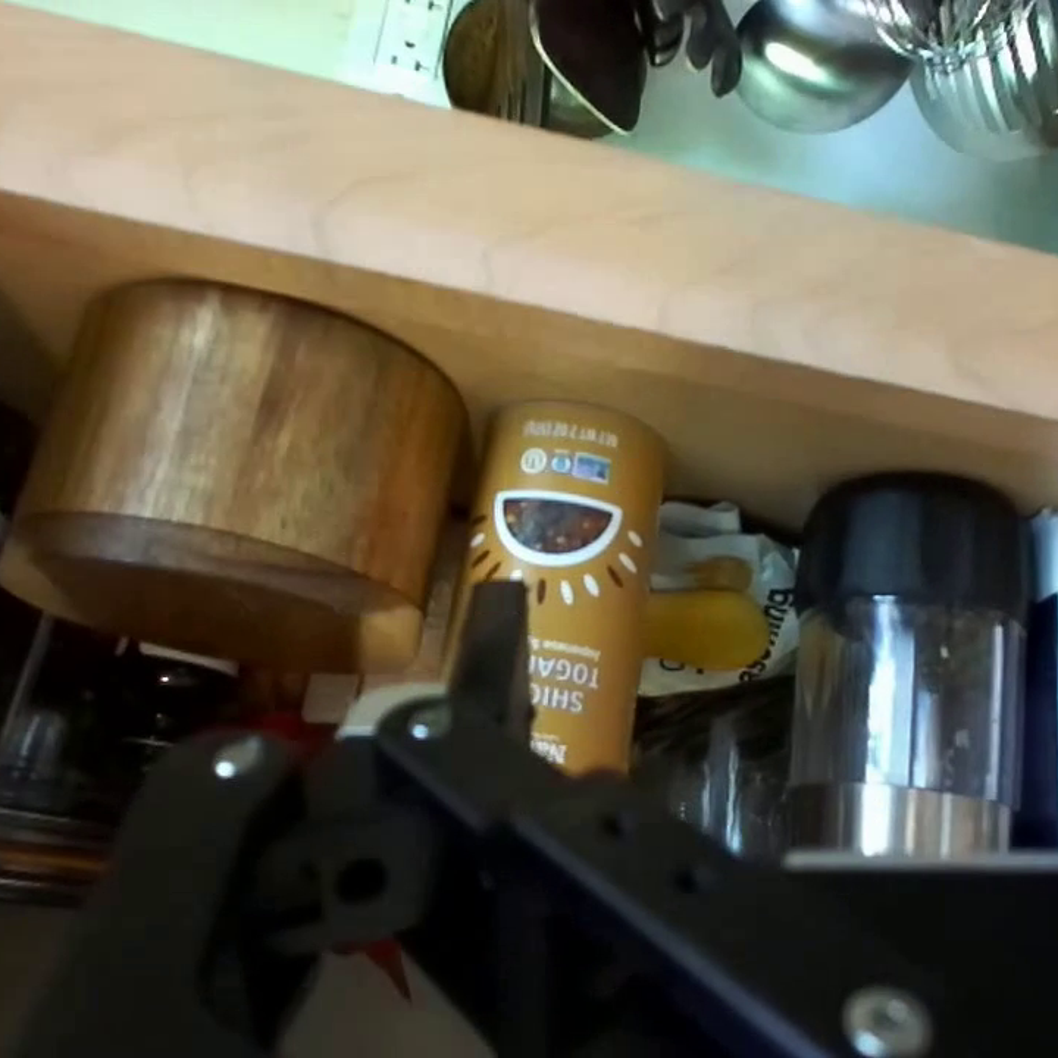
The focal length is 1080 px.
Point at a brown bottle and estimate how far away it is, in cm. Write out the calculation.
Position in the image: (563, 617)
Edge pixels: (467, 576), (646, 597)
Apparent size = √((646 − 467)² + (597 − 576)²) = 180 px
Actual size ≈ 4.4 cm
Depth = focal length × actual size / apparent size = 1080 × 4.4 / 180 = 26.4 cm
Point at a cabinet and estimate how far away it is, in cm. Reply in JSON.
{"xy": [689, 241], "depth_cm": 22.7}
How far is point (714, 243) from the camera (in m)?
0.228
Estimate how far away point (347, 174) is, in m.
0.216
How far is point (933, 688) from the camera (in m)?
0.264
